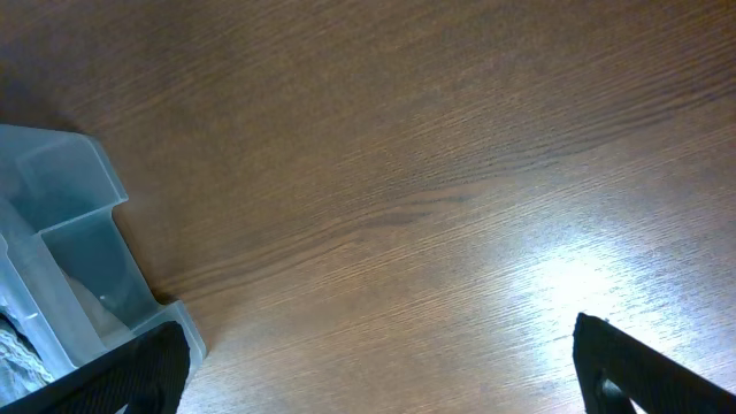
<question>Question for the scene: gripper goes 0.064 meters ahead in its facing direction — is the container near 60,303 still beyond it? True or false?</question>
<answer>true</answer>
<question>Is the container near 60,303 left or right of the gripper, and by how much? Give it in m.</question>
<answer>0.187 to the left</answer>
